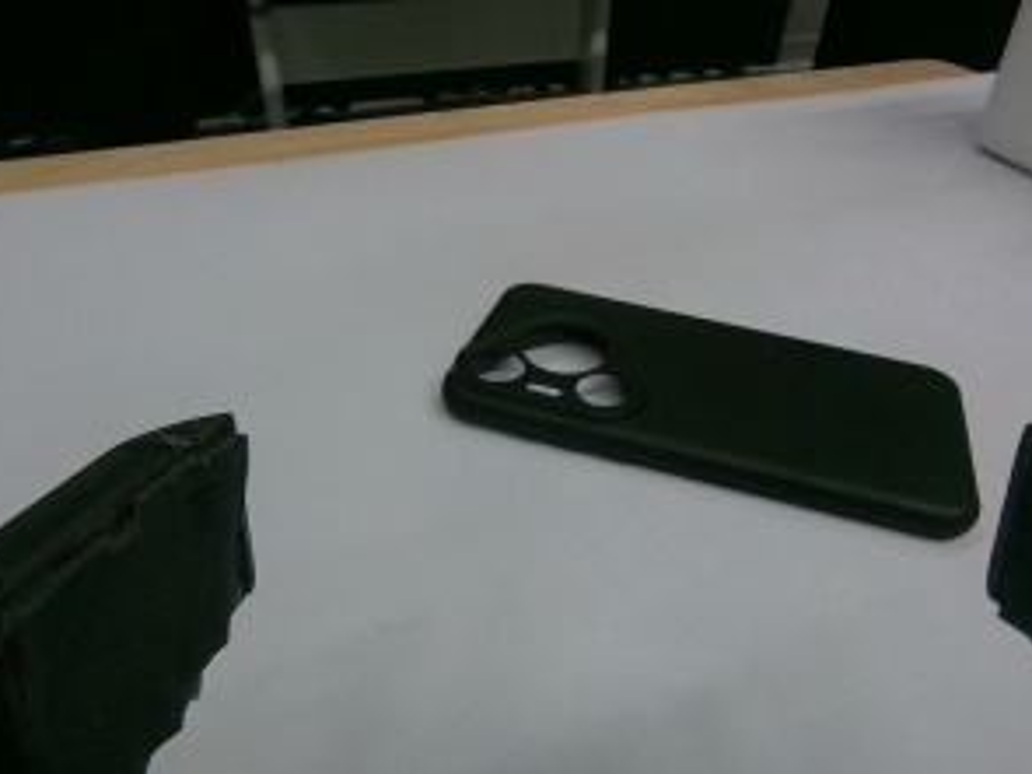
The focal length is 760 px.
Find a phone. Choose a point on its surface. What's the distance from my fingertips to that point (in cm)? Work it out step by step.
Where the fingertips would meet: pixel (613, 471), depth ≈ 11.4 cm
Phone: pixel (809, 425), depth ≈ 23.6 cm
Forward = object depth - fingertip depth = 23.6 - 11.4 = 12.2 cm
Right of the fingertips ≈ 7.1 cm
Down from the fingertips ≈ -0.6 cm
Distance = √(forward² + right² + down²) = √(12.2² + 7.1² + (-0.6)²) = 14.1 cm
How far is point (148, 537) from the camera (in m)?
0.068
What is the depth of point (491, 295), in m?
0.303
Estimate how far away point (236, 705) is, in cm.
16.8
